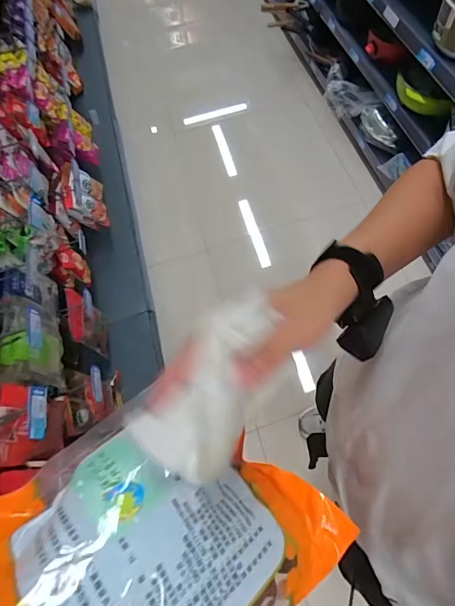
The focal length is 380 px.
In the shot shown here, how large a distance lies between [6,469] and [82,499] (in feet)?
2.453

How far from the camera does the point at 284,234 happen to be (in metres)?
2.065

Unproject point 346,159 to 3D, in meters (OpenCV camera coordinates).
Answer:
(0.641, -0.777, 1.829)

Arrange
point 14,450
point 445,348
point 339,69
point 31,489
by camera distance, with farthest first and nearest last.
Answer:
point 339,69 > point 14,450 > point 31,489 > point 445,348

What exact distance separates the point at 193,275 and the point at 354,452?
5.741ft

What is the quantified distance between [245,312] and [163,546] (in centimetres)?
14.4

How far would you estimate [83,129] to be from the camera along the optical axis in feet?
5.923

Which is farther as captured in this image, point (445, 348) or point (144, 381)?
point (144, 381)

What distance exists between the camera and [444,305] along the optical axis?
0.804 feet

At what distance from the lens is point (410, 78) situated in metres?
1.405

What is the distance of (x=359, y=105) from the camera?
1.730 m

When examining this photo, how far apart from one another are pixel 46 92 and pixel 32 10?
0.673 m

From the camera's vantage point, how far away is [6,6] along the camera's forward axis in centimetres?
162.9

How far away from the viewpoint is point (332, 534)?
1.003ft

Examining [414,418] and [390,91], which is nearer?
[414,418]

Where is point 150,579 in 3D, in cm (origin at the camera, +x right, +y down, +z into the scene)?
(-3.9, 14.9, 25.0)

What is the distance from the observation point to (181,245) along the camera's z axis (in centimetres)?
227.9

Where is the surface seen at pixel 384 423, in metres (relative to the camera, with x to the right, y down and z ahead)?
(0.133, 0.095, 0.319)

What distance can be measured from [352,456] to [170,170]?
208.1 cm

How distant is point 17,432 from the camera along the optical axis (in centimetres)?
93.3

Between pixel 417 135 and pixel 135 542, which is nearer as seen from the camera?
pixel 135 542

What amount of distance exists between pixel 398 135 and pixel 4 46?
1.836m

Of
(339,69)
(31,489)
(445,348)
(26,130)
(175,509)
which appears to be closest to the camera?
(445,348)
